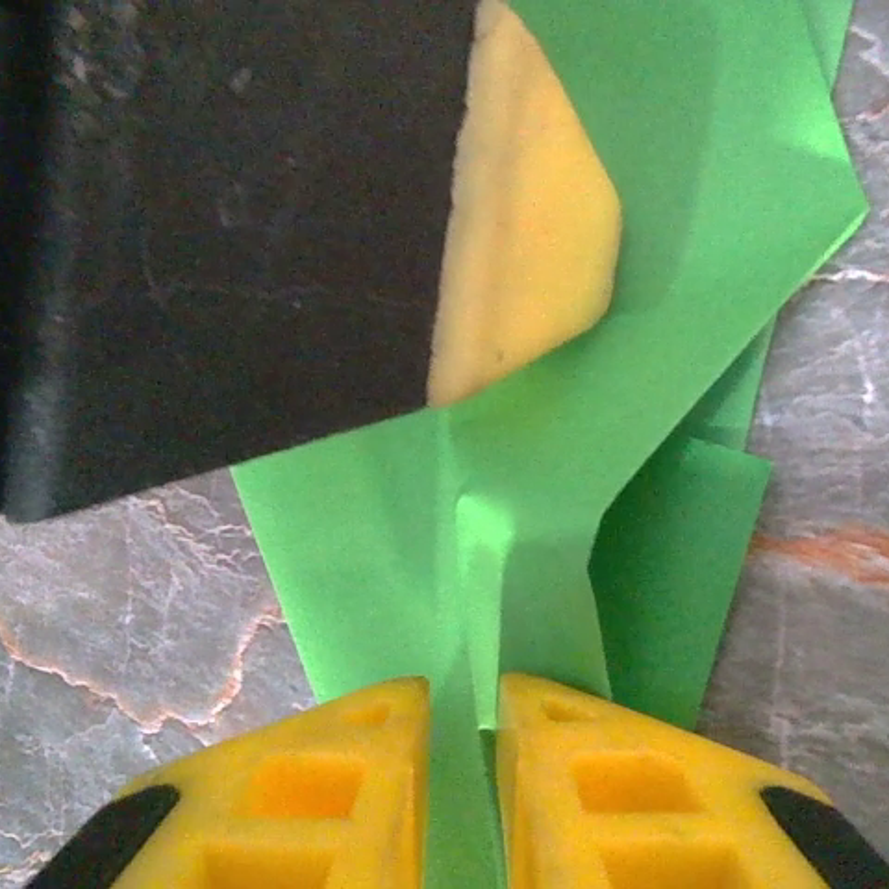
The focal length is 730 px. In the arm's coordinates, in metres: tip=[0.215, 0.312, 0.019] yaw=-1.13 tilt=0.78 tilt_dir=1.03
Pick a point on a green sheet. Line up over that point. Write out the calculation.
Green sheet: at (682, 223)
Going straight down, the gripper lands at: (482, 706)
Offset right in the image ≈ 0.030 m
Offset up in the image ≈ 0.061 m
Image right, in the arm's axes = (cos(yaw), sin(yaw)) = (cos(-1.13), sin(-1.13)) = (0.427, -0.904)
Image up, in the arm's axes = (-sin(yaw), cos(yaw)) = (0.904, 0.427)
Move = offset right × image right + offset up × image up = 0.030 × (0.427, -0.904) + 0.061 × (0.904, 0.427) = (0.068, -0.001) m
Target = tip + move = (0.215, 0.312) + (0.068, -0.001) = (0.283, 0.311) m
Distance to move = √(0.068² + (-0.001)²) = 0.068 m
Lined up before the move (within 0.02 m)? 0.068 ≥ 0.02, so no
